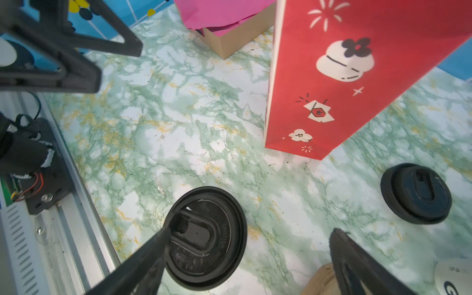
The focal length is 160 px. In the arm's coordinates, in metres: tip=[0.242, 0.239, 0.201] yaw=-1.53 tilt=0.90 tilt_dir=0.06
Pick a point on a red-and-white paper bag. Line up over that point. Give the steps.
Red-and-white paper bag: pixel (345, 76)
Where the gripper would land: (250, 228)
Offset right in the image ≈ 0.083 m
Offset up in the image ≈ 0.114 m
Image right, in the arm's axes = (cos(yaw), sin(yaw)) = (cos(-1.53), sin(-1.53)) = (0.041, -0.999)
Image up, in the arm's axes = (-sin(yaw), cos(yaw)) = (0.999, 0.041)
Move = offset right × image right + offset up × image up = 0.083 × (0.041, -0.999) + 0.114 × (0.999, 0.041) = (0.117, -0.078) m
New position = tip + move = (0.242, 0.239) + (0.117, -0.078) = (0.359, 0.161) m
Distance to move = √(0.117² + (-0.078)²) = 0.141 m
Lined up before the move (within 0.02 m)? 0.141 ≥ 0.02, so no
